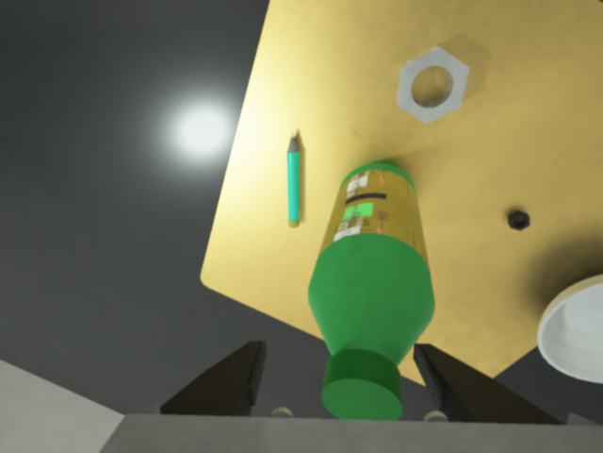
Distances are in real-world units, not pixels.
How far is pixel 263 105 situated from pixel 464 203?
0.175m

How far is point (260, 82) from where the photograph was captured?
241 mm

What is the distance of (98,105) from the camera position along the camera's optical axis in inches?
11.15

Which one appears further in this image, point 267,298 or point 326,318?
point 267,298

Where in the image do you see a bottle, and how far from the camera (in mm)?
(371, 292), 140 mm

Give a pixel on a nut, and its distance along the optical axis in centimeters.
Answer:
(448,94), 20.2 centimeters

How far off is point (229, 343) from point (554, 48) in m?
0.421

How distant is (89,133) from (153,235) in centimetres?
11.5

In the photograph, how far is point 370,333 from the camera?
13.1cm

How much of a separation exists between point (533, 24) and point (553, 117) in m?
0.059

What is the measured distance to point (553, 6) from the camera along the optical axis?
0.183 m

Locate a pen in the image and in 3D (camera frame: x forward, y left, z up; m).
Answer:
(293, 183), at (0.266, 0.007, 0.036)

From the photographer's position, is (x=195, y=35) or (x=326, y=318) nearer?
(x=326, y=318)

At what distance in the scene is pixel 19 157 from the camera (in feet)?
1.102

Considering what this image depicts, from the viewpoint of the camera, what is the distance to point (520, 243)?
0.258 meters

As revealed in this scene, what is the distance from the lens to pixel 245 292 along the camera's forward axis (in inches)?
14.18

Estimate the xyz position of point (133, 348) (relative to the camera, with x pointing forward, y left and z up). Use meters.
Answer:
(0.479, 0.252, -0.182)

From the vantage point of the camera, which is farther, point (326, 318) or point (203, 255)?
point (203, 255)

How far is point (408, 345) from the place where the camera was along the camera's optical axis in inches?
5.50

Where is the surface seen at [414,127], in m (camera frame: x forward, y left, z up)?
(0.232, -0.082, 0.072)
